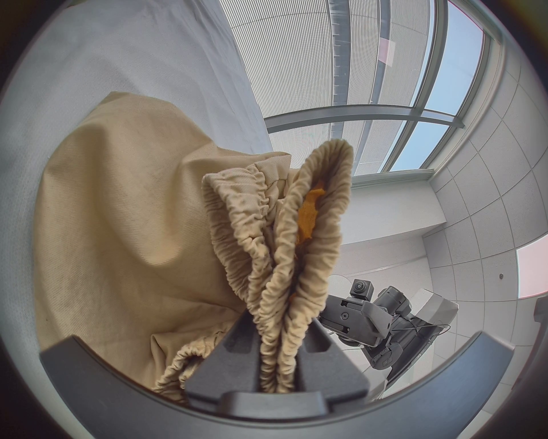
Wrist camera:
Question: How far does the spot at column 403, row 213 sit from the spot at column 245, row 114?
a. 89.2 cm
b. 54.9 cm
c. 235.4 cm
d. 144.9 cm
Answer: c

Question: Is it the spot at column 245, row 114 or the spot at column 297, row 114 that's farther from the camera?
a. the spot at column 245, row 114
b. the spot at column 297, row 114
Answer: b

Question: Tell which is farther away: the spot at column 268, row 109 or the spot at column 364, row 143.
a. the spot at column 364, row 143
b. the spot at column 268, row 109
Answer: a

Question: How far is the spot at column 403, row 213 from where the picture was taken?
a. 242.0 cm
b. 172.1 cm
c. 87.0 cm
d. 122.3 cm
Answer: b

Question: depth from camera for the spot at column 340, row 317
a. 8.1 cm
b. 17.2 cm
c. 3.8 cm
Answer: b

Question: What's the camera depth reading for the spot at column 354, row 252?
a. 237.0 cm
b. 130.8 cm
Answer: a

